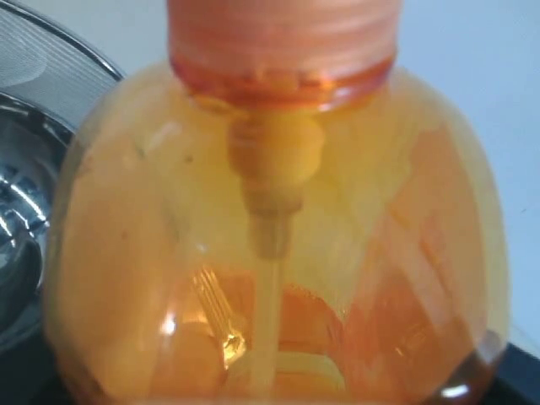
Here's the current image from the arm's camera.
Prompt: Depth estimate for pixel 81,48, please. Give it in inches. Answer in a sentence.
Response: It's about 9.4 in away.

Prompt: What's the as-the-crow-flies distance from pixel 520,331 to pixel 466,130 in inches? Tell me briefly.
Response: ~8.8 in

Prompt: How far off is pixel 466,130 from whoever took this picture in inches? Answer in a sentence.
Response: Its depth is about 15.6 in.

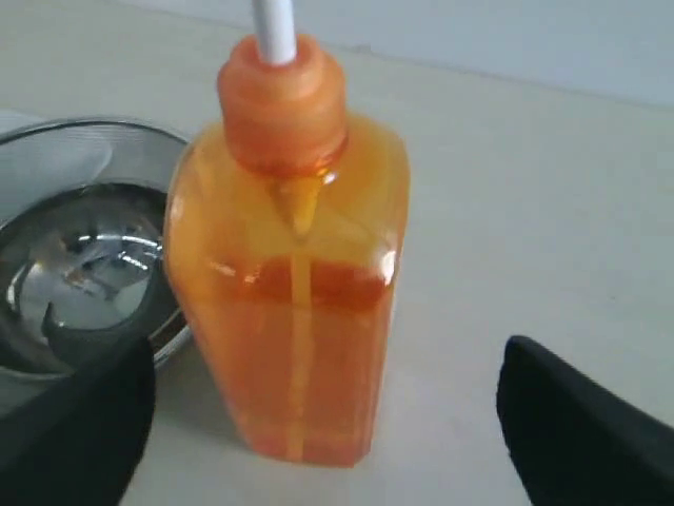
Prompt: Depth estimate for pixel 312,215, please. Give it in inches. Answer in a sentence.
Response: It's about 6.3 in away.

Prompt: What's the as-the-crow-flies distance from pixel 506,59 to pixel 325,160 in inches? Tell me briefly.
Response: ~15.9 in

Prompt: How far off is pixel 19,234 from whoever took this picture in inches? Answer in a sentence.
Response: Its depth is about 12.6 in.

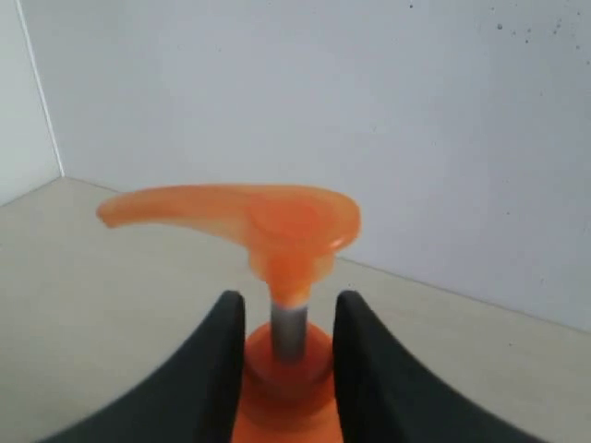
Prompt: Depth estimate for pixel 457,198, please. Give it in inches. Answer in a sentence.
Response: It's about 17.9 in away.

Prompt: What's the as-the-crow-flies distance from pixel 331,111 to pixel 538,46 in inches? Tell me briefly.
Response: ~7.5 in

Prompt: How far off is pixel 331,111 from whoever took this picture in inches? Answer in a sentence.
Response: Its depth is about 18.6 in.

